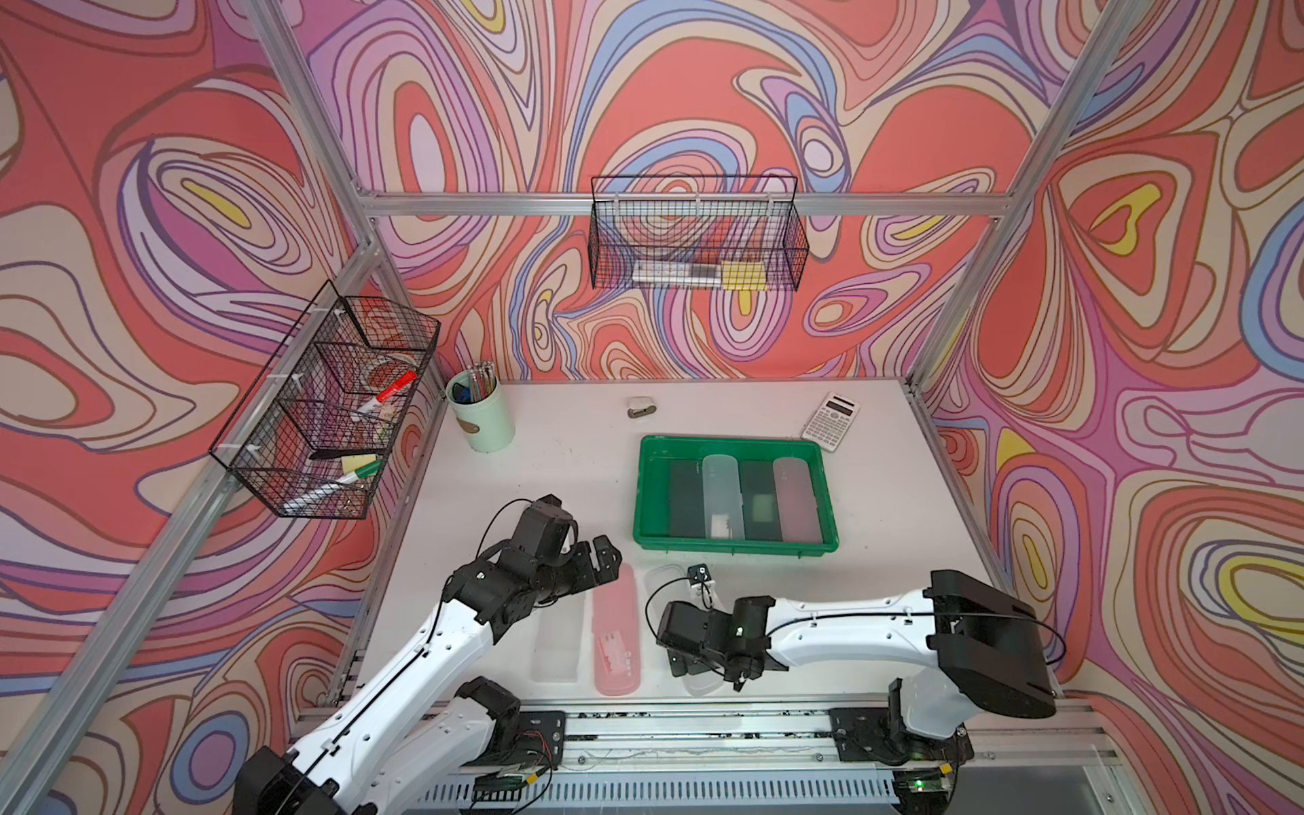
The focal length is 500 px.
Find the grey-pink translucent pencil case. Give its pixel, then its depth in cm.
(801, 522), 96.6 cm
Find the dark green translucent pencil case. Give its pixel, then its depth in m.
(757, 476), 1.026 m
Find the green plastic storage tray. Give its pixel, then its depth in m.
(712, 494), 1.022 m
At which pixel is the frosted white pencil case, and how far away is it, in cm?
(722, 495), 101.5 cm
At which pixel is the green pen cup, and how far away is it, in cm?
(476, 395), 102.6 cm
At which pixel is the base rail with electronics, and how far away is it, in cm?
(669, 760), 73.8 cm
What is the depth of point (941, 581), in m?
0.469
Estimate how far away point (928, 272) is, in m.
1.050
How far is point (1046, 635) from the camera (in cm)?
86.8
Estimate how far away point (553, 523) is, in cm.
61.5
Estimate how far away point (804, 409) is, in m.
1.167
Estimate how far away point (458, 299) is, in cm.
108.6
